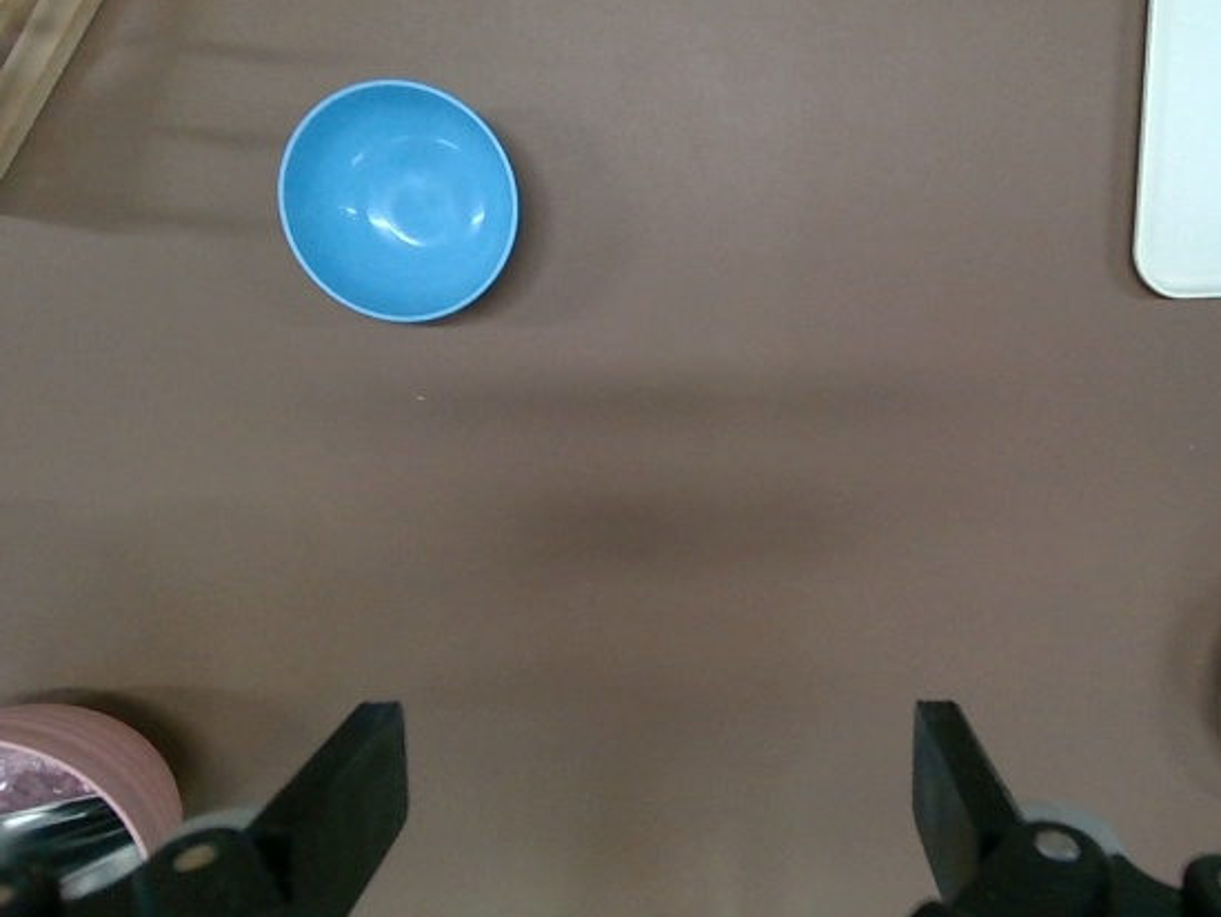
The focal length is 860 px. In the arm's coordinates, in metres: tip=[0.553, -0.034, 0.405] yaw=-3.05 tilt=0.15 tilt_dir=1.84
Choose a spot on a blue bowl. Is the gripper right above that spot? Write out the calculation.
Blue bowl: at (396, 194)
Spot straight below the gripper: (684, 340)
Error right in the image ≈ -0.175 m
Error up in the image ≈ 0.096 m
Image right, in the arm's axes = (cos(yaw), sin(yaw)) = (cos(-3.05), sin(-3.05)) = (-0.996, -0.091)
Image up, in the arm's axes = (-sin(yaw), cos(yaw)) = (0.091, -0.996)
Move = error right × image right + error up × image up = -0.175 × (-0.996, -0.091) + 0.096 × (0.091, -0.996) = (0.183, -0.080) m
New position = tip + move = (0.553, -0.034) + (0.183, -0.080) = (0.736, -0.114) m
Length of the move = √(0.183² + (-0.080)²) = 0.200 m
Lined up (within 0.02 m)? 0.200 ≥ 0.02, so no
